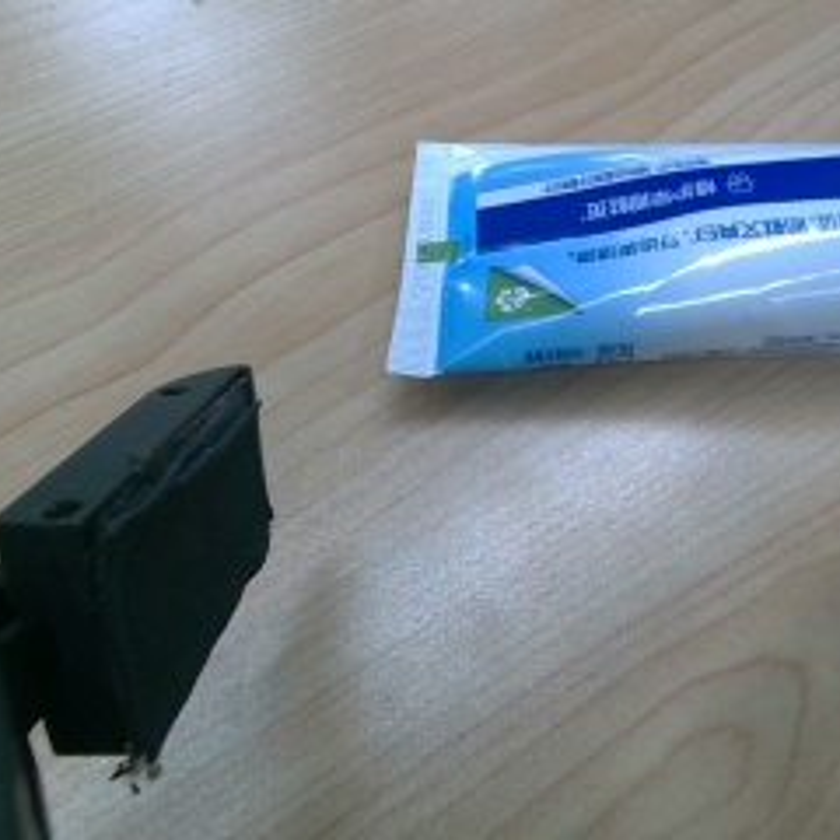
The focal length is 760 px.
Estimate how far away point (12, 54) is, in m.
0.18
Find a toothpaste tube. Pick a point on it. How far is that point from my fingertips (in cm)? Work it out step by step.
Where the fingertips would meet: pixel (585, 433), depth: about 11.2 cm
Toothpaste tube: pixel (596, 253), depth: about 13.5 cm
Forward = object depth - fingertip depth = 13.5 - 11.2 = 2.3 cm
Right of the fingertips: about 0.4 cm
Down from the fingertips: about -3.2 cm
Distance = sqrt(forward^2 + right^2 + down^2) = sqrt(2.3^2 + 0.4^2 + (-3.2)^2) = 4.0 cm
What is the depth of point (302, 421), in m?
0.14
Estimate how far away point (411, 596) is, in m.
0.12
